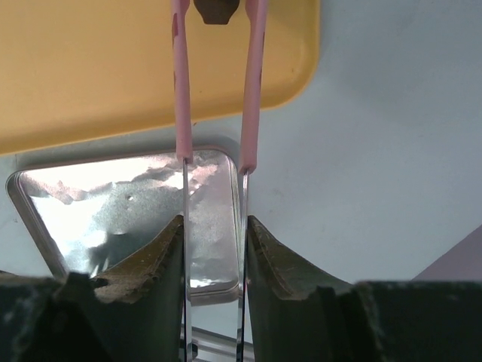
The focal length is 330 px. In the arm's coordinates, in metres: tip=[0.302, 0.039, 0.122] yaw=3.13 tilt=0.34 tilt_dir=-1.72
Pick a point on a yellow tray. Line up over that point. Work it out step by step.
Yellow tray: pixel (30, 75)
Spot straight below the gripper: (208, 125)
Error right in the image ~ -0.121 m
Error up in the image ~ 0.043 m
Image right, in the arm's axes = (cos(yaw), sin(yaw)) = (cos(3.13), sin(3.13)) = (-1.000, 0.012)
Image up, in the arm's axes = (-sin(yaw), cos(yaw)) = (-0.012, -1.000)
Move = error right * image right + error up * image up = -0.121 * (-1.000, 0.012) + 0.043 * (-0.012, -1.000) = (0.120, -0.044) m
Target = tip + move = (0.302, 0.039) + (0.120, -0.044) = (0.422, -0.005) m
Length of the move = sqrt(0.120**2 + (-0.044)**2) = 0.128 m
Lined up already (within 0.02 m)? 0.128 >= 0.02, so no
